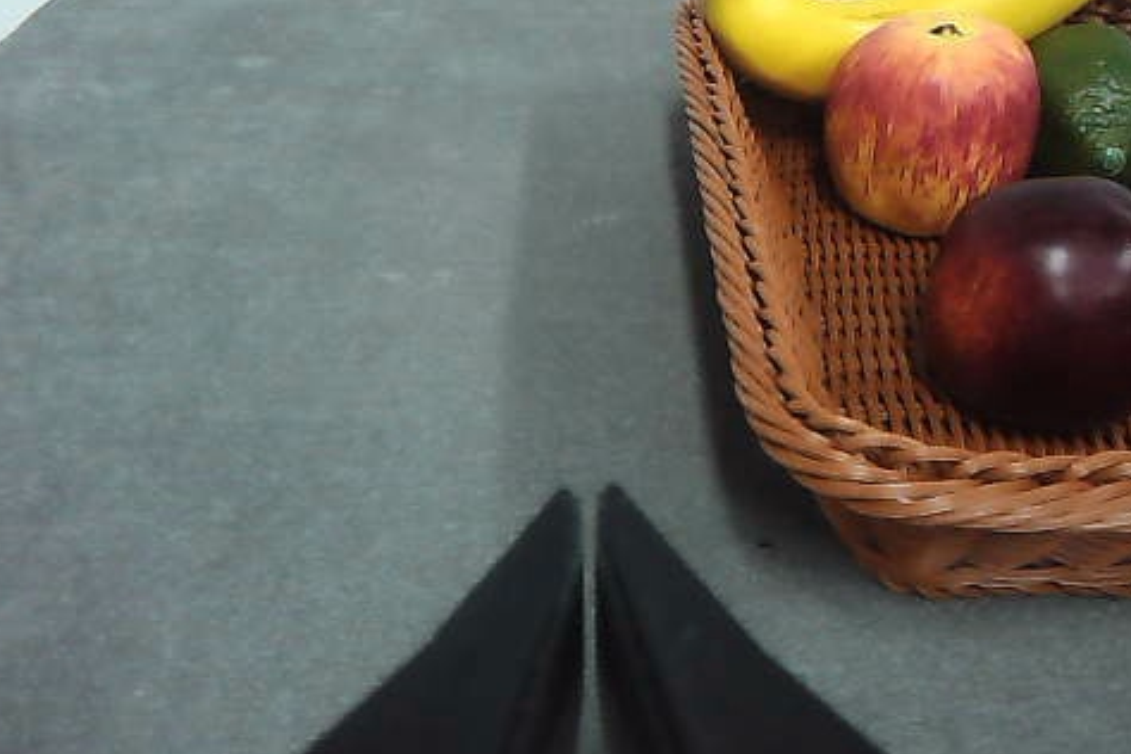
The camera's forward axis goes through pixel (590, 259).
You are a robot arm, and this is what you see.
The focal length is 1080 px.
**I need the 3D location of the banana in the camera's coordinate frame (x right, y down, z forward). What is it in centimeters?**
(7.1, -8.0, 38.9)

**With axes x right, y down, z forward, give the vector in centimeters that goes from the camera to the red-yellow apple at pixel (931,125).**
(10.7, -4.2, 34.0)

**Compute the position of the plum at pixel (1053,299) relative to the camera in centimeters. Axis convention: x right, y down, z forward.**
(11.2, 1.0, 26.4)

